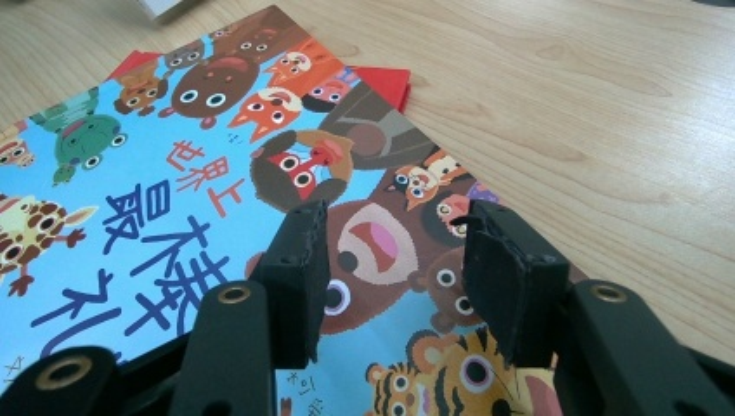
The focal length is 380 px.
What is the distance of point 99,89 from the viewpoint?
19.8cm

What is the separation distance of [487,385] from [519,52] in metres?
0.175

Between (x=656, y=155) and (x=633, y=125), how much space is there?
1.8cm

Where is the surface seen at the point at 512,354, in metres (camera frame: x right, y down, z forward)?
(0.028, 0.029, 0.073)

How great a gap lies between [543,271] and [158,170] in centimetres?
15.3

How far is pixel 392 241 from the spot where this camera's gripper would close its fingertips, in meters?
0.015

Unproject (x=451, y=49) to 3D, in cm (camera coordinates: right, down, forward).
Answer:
(4.8, -8.9, 21.2)

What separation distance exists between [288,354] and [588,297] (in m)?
0.054

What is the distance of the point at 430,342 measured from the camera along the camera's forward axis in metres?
0.107

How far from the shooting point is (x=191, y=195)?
14.9 cm

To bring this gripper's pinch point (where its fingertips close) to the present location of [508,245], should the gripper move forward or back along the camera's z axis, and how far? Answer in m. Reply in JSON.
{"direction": "back", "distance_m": 0.039}

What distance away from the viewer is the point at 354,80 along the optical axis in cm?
17.5

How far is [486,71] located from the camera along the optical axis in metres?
0.199

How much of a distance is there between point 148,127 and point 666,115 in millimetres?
237

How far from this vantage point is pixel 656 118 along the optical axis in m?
0.168

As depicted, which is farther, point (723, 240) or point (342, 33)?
point (342, 33)

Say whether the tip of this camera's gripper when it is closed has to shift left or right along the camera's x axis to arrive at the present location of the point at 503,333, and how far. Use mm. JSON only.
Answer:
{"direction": "right", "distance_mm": 18}

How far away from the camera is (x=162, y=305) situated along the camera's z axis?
0.407 feet

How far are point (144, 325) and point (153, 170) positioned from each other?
69mm

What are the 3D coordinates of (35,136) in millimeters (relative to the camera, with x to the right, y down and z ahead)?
(-161, -35, 182)

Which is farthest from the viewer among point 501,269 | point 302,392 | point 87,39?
point 87,39

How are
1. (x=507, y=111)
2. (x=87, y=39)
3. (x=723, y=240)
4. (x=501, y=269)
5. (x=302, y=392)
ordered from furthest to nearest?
1. (x=87, y=39)
2. (x=507, y=111)
3. (x=723, y=240)
4. (x=302, y=392)
5. (x=501, y=269)

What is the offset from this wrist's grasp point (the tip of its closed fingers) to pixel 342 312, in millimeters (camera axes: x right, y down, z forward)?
(-16, 26, 3)

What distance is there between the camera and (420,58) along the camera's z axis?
0.211 m

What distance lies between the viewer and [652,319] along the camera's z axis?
0.193 feet

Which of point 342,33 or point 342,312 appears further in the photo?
point 342,33

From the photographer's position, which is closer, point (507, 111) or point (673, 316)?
point (673, 316)
